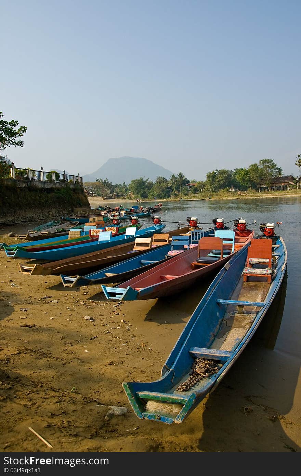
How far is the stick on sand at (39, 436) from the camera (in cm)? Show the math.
Endpoints: (28, 427), (52, 448)
Actual size: about 26.9 cm
Size in the image = sqrt((52 - 28)^2 + (448 - 427)^2) = 32 px
Focal length: about 330 px
Distance = focal length * actual size / size in the image = 330 * 26.9 / 32 = 277.4 cm
